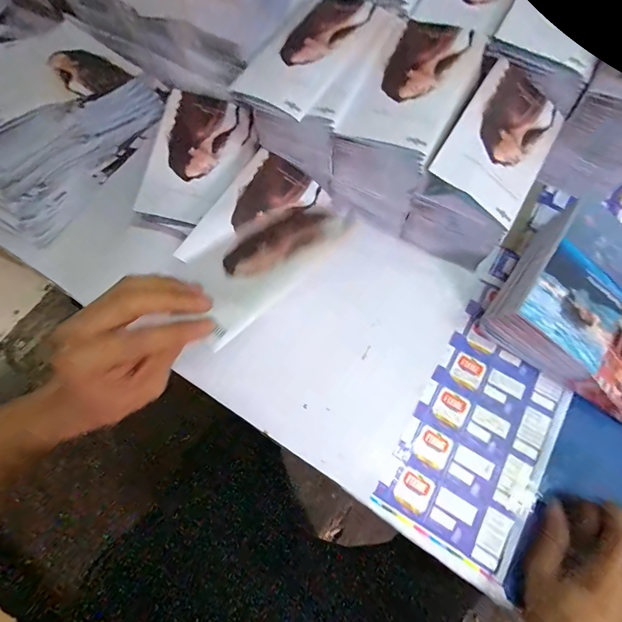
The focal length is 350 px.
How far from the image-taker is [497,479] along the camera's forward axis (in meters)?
0.363

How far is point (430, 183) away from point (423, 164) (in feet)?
0.079

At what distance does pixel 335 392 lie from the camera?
398 mm

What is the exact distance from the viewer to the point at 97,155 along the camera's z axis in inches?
19.58

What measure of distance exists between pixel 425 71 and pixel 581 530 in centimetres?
47.5

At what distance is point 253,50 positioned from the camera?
420 millimetres

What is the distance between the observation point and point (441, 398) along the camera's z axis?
0.393m

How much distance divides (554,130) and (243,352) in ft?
1.428

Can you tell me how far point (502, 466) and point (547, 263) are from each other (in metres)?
0.219

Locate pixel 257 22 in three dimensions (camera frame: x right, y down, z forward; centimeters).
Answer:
(-6.2, -33.5, 40.2)

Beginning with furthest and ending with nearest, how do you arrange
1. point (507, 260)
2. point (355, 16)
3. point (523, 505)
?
1. point (507, 260)
2. point (355, 16)
3. point (523, 505)

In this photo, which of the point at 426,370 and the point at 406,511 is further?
the point at 426,370

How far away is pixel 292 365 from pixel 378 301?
13.0cm

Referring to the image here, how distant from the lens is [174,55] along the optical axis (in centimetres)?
48.6

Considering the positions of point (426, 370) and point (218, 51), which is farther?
point (218, 51)

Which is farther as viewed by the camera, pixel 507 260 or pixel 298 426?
pixel 507 260

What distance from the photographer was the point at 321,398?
39.6cm

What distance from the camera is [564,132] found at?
1.299 feet

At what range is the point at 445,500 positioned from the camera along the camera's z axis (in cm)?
35.5

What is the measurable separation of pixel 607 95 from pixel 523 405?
13.66 inches

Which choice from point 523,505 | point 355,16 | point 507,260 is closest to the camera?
point 523,505

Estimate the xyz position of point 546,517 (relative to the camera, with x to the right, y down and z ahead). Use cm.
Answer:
(23.2, 20.3, 33.7)

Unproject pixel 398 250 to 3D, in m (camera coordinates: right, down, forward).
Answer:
(0.112, -0.077, 0.437)
